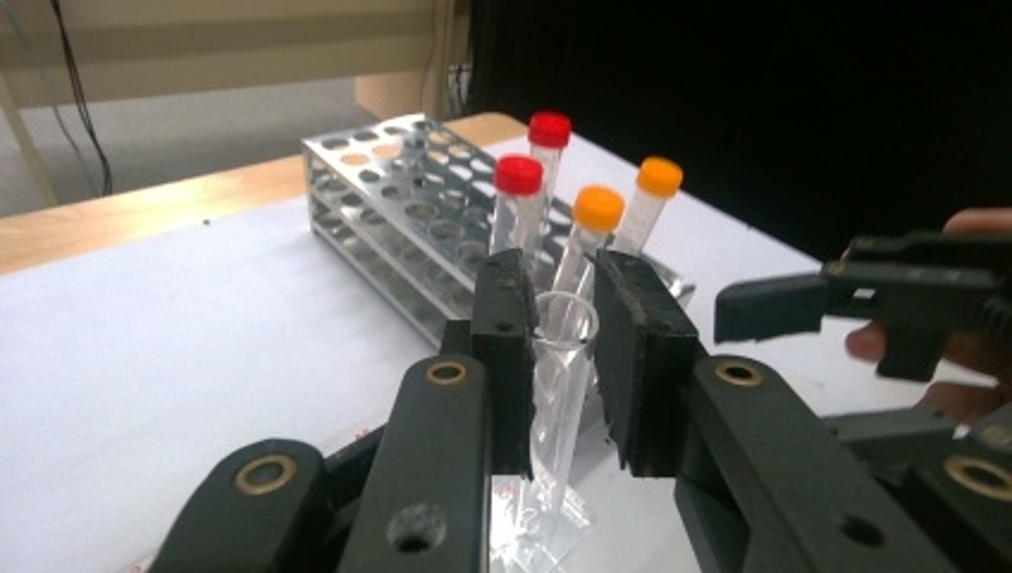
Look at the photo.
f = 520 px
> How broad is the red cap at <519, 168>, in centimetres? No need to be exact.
About 2 centimetres
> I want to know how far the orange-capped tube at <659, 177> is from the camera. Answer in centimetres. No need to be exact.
About 25 centimetres
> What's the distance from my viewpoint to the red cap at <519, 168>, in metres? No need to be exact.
About 0.22 metres
